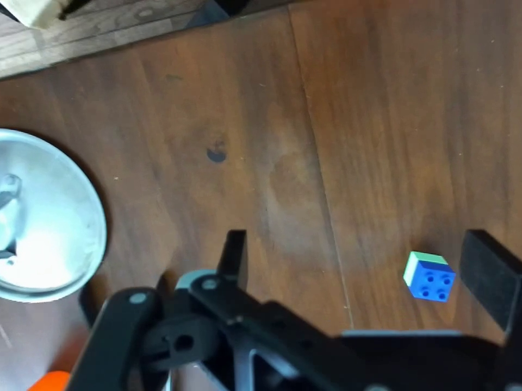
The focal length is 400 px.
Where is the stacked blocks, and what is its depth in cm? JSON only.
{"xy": [432, 282], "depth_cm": 37.7}
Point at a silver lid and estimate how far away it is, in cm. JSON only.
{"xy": [50, 217], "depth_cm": 42.3}
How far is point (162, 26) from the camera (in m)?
1.083
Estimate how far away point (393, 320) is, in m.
0.439
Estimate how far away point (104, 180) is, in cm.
41.3
